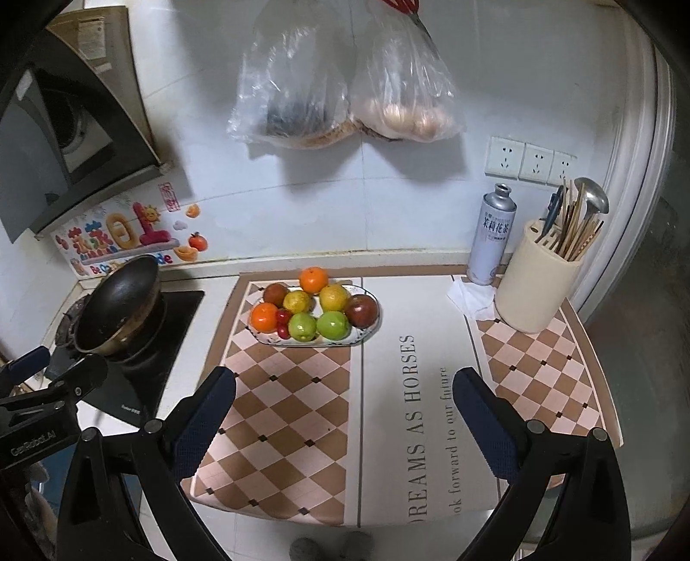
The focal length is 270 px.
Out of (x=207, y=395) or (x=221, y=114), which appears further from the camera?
(x=221, y=114)

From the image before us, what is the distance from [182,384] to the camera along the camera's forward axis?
1.546ft

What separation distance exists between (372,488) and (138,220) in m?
0.837

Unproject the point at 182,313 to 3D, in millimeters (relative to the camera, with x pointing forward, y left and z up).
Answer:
(608, 426, -53)

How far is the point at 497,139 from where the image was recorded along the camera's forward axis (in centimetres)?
41.3

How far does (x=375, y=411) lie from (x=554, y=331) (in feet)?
1.492

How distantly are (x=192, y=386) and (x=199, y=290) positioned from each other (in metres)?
0.301

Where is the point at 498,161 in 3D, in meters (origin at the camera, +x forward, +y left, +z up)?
(0.450, -0.326, 0.281)

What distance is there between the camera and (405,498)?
1.021 feet

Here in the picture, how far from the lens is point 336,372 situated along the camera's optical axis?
18.90 inches

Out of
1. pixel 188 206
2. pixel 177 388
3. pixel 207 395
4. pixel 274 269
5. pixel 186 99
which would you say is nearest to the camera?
pixel 207 395

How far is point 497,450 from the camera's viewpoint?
6.9 centimetres

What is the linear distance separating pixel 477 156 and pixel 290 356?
0.564 meters

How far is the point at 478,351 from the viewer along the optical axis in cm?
47.9

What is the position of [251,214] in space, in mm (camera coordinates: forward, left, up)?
(580, 219, 185)

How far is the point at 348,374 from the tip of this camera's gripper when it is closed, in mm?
364

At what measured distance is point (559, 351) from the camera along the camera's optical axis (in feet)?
1.449

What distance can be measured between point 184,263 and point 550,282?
910 mm

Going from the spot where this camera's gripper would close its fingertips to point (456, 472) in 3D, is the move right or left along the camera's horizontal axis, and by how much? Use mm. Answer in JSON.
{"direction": "right", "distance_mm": 176}

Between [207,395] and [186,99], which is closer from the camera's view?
[207,395]

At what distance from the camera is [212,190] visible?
0.526 m

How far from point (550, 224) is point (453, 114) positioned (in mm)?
279

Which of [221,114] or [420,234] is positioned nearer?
[221,114]

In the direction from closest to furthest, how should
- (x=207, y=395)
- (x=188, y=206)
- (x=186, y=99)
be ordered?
(x=207, y=395) < (x=186, y=99) < (x=188, y=206)

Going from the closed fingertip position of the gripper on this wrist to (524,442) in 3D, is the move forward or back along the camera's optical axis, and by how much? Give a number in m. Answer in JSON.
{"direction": "back", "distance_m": 0.069}

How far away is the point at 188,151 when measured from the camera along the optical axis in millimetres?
448

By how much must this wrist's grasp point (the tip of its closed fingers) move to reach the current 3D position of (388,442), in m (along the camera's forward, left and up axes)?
(0.251, -0.069, -0.204)
